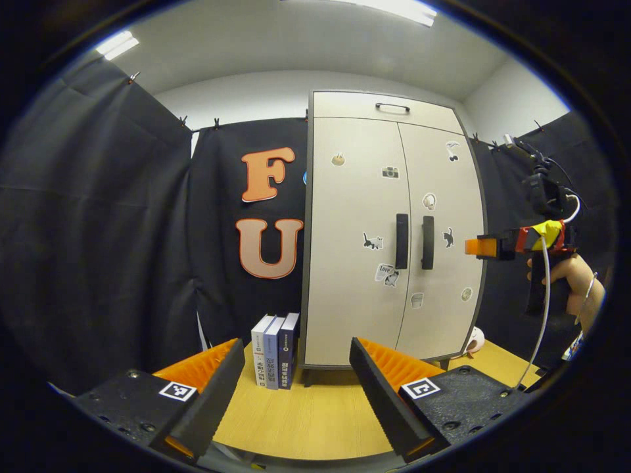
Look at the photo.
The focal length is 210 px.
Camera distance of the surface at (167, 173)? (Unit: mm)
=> Its depth is about 775 millimetres.
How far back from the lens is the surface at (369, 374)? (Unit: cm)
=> Roughly 9.8 centimetres.
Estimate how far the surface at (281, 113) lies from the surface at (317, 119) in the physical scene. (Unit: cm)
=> The distance is about 67.2 centimetres.
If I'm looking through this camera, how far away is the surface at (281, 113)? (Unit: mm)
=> 1021 millimetres or so.
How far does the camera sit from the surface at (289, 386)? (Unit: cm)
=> Roughly 51.5 centimetres from the viewpoint.
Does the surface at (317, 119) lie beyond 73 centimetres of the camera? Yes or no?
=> No
